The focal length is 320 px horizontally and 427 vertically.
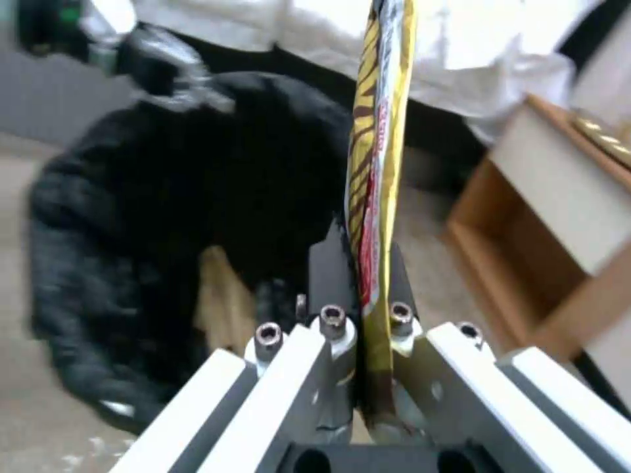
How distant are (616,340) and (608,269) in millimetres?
359

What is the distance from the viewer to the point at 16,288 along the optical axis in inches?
20.73

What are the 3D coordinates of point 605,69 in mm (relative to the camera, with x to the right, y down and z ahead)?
(920, -405, 1016)

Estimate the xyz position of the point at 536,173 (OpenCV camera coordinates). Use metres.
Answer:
(0.604, -0.134, 0.875)

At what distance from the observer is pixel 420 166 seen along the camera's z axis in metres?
1.216

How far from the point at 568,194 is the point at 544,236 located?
0.365m

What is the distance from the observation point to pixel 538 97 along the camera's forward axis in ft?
3.065

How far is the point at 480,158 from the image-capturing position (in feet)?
3.790

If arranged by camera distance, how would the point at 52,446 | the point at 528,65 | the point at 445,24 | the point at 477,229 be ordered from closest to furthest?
the point at 52,446 < the point at 445,24 < the point at 528,65 < the point at 477,229

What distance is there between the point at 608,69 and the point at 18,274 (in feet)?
5.148

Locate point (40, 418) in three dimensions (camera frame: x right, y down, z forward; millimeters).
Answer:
(-380, 186, 440)

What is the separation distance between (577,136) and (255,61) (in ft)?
2.599

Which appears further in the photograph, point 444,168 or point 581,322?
point 444,168

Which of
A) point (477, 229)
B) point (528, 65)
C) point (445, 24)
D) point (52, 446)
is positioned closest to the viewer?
point (52, 446)

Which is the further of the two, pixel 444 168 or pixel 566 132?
pixel 444 168

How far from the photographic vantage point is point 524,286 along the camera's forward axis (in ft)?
3.433

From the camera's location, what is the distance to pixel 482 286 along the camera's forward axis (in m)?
1.000

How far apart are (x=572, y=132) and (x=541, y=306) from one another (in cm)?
42.4

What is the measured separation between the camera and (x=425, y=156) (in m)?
1.185

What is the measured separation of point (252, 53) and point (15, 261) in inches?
20.82

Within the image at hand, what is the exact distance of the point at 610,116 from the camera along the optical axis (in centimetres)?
99.7

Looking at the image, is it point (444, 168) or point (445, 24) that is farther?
point (444, 168)

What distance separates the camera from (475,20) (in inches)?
28.21
